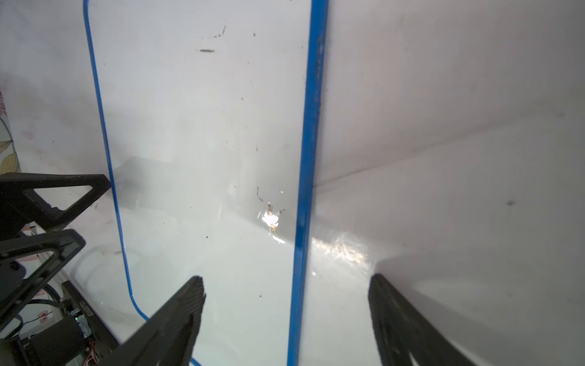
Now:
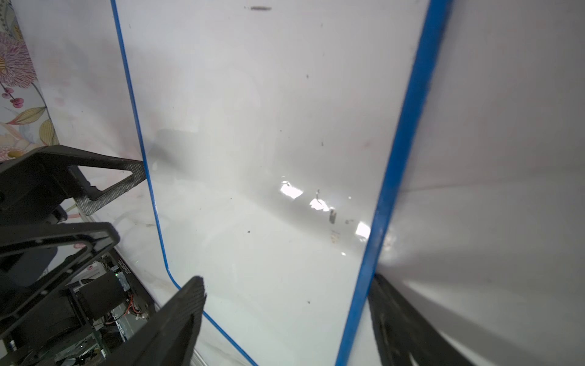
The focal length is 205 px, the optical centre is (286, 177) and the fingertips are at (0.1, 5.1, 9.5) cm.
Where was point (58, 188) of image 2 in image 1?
[17, 215]
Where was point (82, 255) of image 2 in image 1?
[47, 264]
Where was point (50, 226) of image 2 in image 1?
[15, 240]
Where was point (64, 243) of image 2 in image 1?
[29, 254]
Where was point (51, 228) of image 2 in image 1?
[16, 241]
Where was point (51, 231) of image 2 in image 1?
[17, 243]
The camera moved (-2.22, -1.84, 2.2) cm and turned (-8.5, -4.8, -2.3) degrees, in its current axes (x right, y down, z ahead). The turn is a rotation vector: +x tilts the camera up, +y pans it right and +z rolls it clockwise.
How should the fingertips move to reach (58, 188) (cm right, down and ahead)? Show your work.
Match in image 1: (17, 215)
Lens distortion: small, but non-square pixels can throw off triangulation
Depth by eye ~ 17.7 cm
Right of the camera = (x - centre x) * depth / focal length = (58 - 286) * 17.7 / 205 = -19.7 cm
Down from the camera = (y - centre y) * depth / focal length = (188 - 177) * 17.7 / 205 = 0.9 cm
From the fingertips = (right, down, depth) - fingertips = (-19.7, 0.9, 17.7) - (0.1, 5.1, 9.5) = (-19.8, -4.2, 8.2) cm
Between the fingers? no
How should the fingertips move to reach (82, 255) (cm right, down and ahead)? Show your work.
Match in image 1: (47, 264)
Lens distortion: small
With the camera's turn undone = (47, 264) rotated by (8.5, 4.8, 2.3) degrees = (91, 216)
Disparity in y = 216 - 255 = -39 px
Pixels from centre = 216 - 177 = 39 px
Depth = (focal length * move down - pixels from centre * move ahead) / disparity = (205 * (-1.84) - 39 * 2.2) / (-39) = (-377.2 - 85.8) / (-39) = -463 / (-39) = 11.9 cm
Right of the camera ~ -11.9 cm
Down from the camera ~ 4.3 cm
From the fingertips = (right, down, depth) - fingertips = (-11.9, 4.3, 11.9) - (0.1, 5.1, 9.5) = (-12.0, -0.8, 2.4) cm
Between the fingers? no
